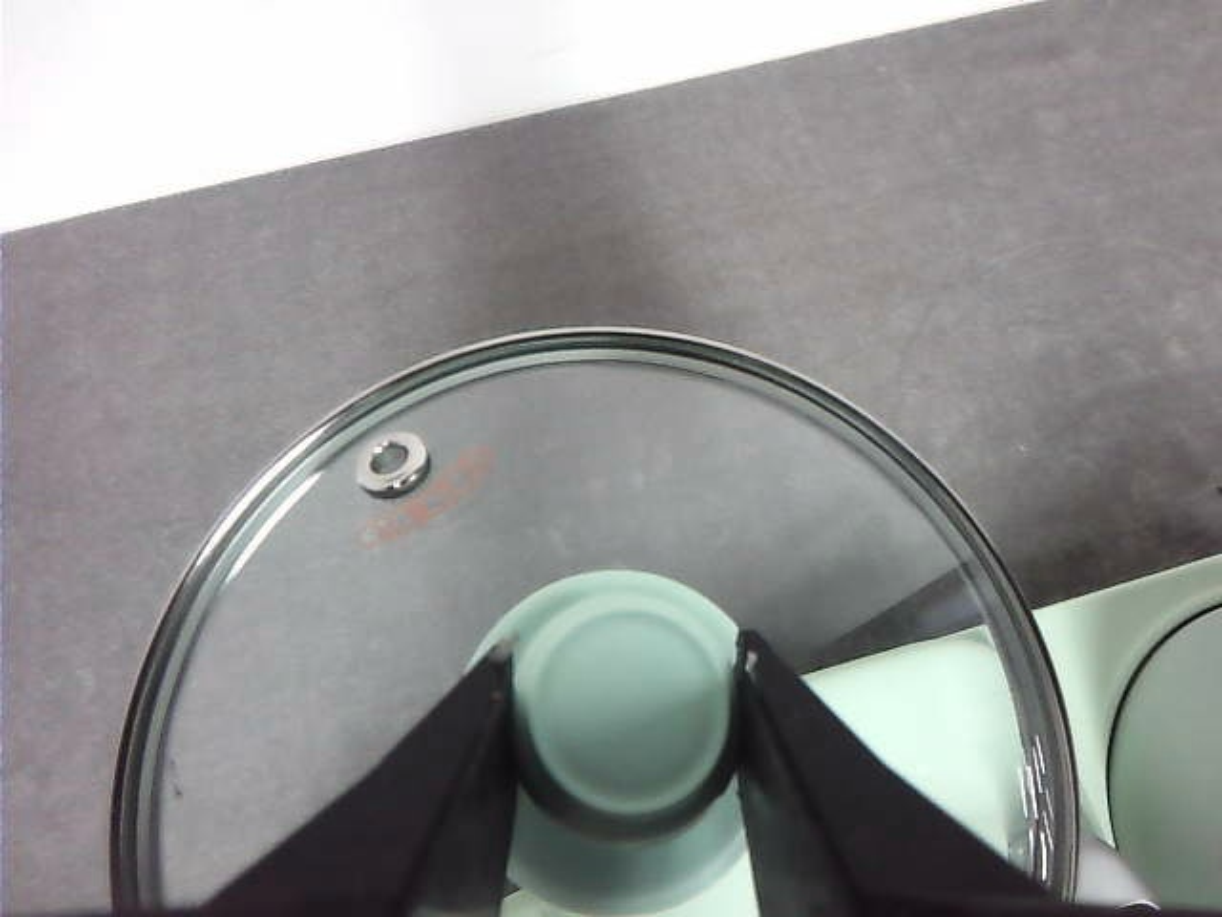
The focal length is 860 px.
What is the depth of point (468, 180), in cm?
44.0
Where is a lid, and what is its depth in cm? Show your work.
Position in the image: (516, 467)
Edges: (163, 620), (1022, 607)
Span in pixels = sqrt((1022 - 163)**2 + (620 - 607)**2) = 859 px
Actual span ~ 14.6 cm
Depth = focal length * actual span / span in pixels = 860 * 14.6 / 859 = 14.6 cm
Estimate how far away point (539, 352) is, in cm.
16.3
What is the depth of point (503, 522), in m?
0.16
